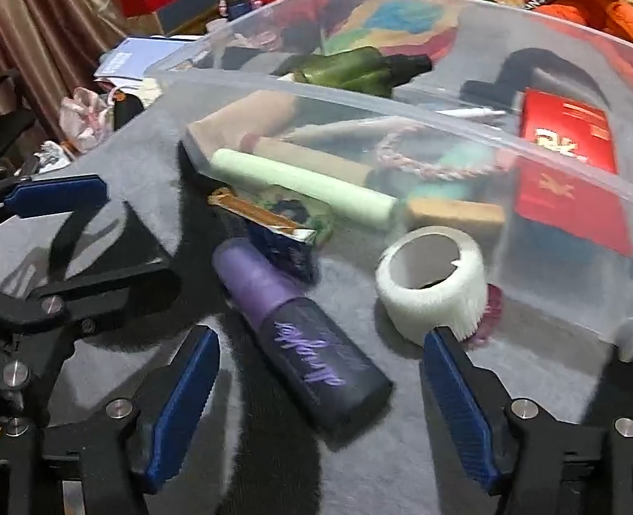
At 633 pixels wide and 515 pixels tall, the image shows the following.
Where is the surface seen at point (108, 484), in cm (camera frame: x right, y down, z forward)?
(-3.7, 4.2, 5.1)

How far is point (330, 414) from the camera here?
10.3 centimetres

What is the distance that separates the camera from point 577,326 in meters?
0.127

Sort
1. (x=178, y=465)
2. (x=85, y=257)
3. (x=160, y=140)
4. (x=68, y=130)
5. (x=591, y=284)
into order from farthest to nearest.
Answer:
(x=68, y=130) > (x=160, y=140) > (x=85, y=257) > (x=591, y=284) > (x=178, y=465)

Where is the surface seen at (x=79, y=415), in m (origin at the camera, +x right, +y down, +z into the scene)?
(-0.100, 0.068, 0.127)

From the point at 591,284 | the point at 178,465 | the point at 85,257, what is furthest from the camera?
the point at 85,257

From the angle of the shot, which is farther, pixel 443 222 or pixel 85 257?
pixel 85 257

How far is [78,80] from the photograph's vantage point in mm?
1432

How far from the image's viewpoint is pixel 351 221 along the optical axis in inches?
6.52

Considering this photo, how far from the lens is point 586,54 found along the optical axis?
159mm

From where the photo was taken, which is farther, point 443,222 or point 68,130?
point 68,130

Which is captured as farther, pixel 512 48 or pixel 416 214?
pixel 512 48

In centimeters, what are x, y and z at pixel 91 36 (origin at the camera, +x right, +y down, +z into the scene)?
(-107.1, -103.0, 131.8)

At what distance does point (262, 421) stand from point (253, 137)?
11.7 centimetres

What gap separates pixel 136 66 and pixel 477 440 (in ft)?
3.241

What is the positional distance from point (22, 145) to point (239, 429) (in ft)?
5.811

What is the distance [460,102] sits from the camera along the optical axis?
0.236m

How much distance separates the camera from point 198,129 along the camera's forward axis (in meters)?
0.181

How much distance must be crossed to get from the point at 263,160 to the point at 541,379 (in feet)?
0.499

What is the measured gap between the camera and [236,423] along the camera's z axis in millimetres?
123

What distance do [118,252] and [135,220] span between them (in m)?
0.024

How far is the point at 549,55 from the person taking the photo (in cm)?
17.6

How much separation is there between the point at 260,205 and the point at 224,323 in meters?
0.061
